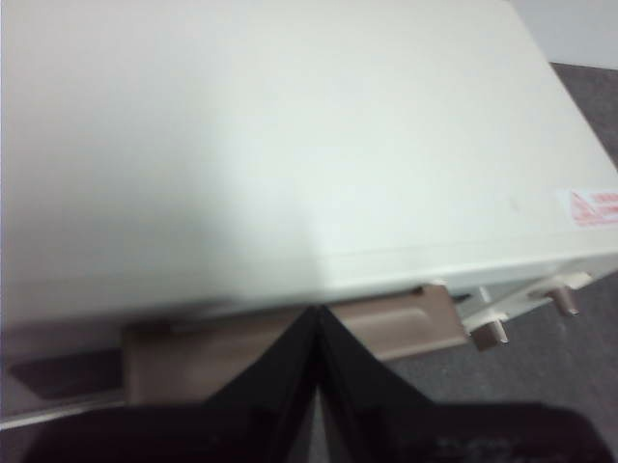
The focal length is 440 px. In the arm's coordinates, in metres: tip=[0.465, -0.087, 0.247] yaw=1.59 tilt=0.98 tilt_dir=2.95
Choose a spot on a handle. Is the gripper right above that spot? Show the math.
Handle: at (244, 345)
Going straight down, the gripper lands at: (291, 351)
Error right in the picture: about -0.016 m
Error up in the picture: about 0.002 m
Picture right, in the arm's axes = (cos(yaw), sin(yaw)) = (cos(1.59), sin(1.59)) = (-0.019, 1.000)
Picture up, in the arm's axes = (-sin(yaw), cos(yaw)) = (-1.000, -0.019)
Move = error right * picture right + error up * picture up = -0.016 * (-0.019, 1.000) + 0.002 * (-1.000, -0.019) = (-0.002, -0.016) m
Target = tip + move = (0.465, -0.087) + (-0.002, -0.016) = (0.463, -0.103) m
Length of the move = sqrt((-0.002)^2 + (-0.016)^2) = 0.016 m
Lined up (within 0.02 m)? 0.016 < 0.02, so yes
